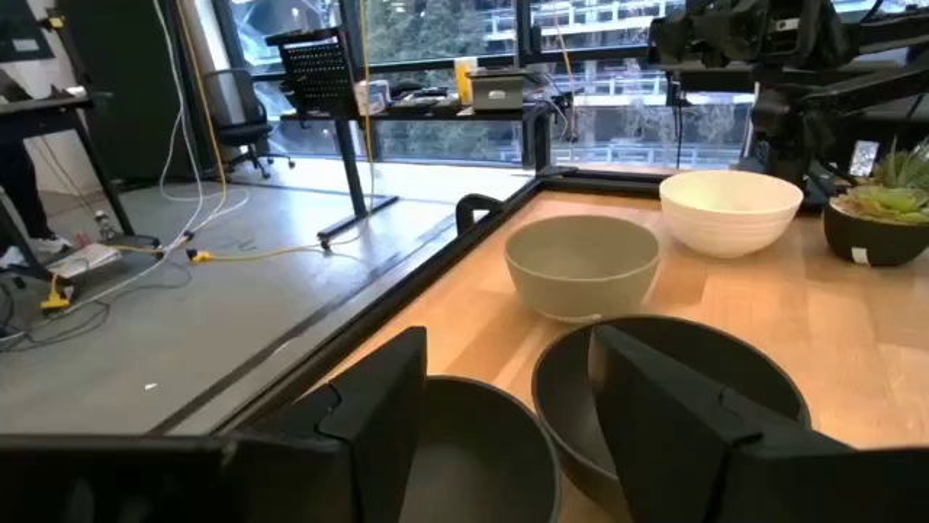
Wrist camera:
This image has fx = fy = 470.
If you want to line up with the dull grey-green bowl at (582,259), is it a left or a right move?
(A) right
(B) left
A
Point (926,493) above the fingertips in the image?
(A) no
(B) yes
A
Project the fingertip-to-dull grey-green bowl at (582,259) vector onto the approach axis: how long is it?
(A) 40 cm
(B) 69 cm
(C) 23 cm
A
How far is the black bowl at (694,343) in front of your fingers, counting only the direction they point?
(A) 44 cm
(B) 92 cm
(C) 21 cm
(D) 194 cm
C
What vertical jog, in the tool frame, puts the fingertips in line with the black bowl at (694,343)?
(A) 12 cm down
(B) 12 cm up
A
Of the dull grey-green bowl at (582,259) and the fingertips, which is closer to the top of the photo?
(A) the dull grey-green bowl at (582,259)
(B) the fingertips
A
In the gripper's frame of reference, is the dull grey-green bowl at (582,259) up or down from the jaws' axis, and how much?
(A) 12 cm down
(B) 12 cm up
A
